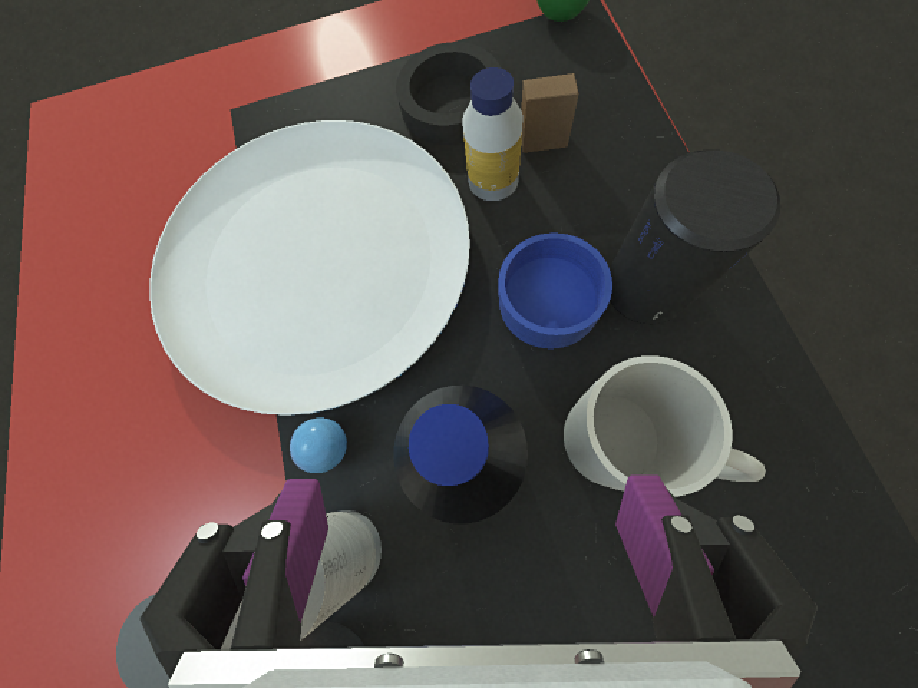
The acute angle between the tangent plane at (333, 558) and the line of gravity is 0°.
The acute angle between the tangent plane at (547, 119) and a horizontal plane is 90°.
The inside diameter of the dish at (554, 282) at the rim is 74 mm.
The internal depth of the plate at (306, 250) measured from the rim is 21 mm.
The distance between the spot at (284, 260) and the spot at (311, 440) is 176 mm.
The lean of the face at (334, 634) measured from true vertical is 5°.
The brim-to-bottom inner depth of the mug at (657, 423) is 91 mm.
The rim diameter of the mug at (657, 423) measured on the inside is 66 mm.
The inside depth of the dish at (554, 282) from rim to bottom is 29 mm.
